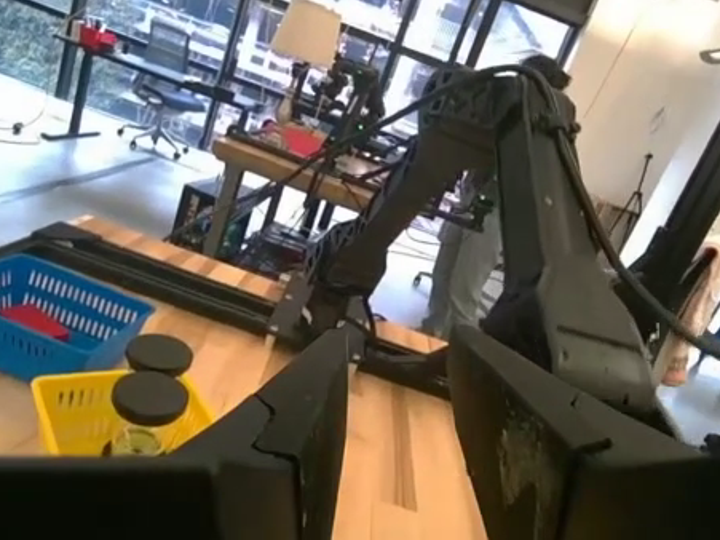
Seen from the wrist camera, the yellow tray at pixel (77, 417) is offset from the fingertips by 21.7cm left.
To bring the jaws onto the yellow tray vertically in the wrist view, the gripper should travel 18.6cm down.
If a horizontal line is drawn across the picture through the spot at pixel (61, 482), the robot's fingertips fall above it.
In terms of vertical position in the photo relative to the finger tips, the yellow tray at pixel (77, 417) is further down.
